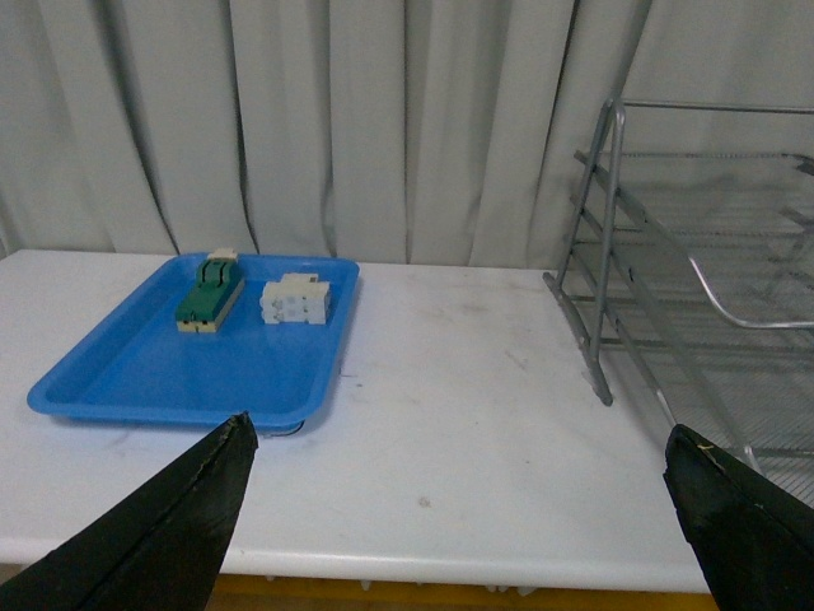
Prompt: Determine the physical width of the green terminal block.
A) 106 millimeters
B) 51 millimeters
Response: B

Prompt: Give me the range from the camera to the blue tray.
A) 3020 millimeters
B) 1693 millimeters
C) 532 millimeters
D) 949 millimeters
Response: C

